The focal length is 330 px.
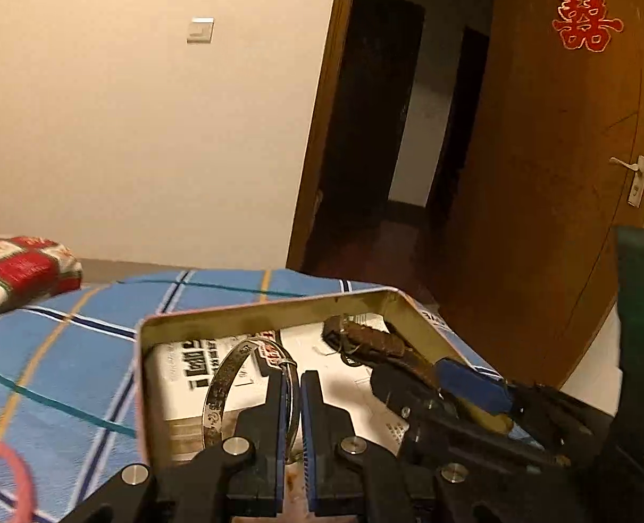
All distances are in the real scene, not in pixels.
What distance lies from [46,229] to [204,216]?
2.460 ft

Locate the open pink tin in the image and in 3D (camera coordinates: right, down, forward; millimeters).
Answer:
(233, 313), at (-59, 35, 211)

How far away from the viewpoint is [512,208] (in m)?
1.142

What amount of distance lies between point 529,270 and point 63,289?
131.0 cm

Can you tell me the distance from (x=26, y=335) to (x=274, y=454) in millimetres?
238

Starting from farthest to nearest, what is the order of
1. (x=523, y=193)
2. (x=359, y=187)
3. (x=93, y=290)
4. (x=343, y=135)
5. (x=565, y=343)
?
(x=359, y=187) > (x=343, y=135) > (x=523, y=193) > (x=565, y=343) > (x=93, y=290)

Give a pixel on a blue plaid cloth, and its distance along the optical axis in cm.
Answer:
(47, 356), 16.8 cm

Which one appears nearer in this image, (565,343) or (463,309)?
(565,343)

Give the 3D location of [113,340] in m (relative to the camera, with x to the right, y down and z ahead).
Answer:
(-0.156, 0.056, 0.205)

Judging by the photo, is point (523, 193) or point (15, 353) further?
point (523, 193)

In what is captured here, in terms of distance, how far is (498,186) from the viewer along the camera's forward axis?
4.036 feet

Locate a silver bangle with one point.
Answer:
(218,391)

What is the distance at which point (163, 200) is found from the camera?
114.2cm

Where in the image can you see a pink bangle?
(18, 471)

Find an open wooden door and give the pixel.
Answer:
(568,170)

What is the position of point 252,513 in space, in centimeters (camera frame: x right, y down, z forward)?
(-1.5, 5.8, 5.8)

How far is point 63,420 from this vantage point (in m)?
0.137

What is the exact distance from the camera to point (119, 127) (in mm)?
967

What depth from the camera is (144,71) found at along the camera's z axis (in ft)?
2.945

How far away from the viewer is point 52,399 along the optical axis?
14.4 centimetres

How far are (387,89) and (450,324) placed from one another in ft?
6.860

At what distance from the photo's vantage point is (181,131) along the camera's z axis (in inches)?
40.84
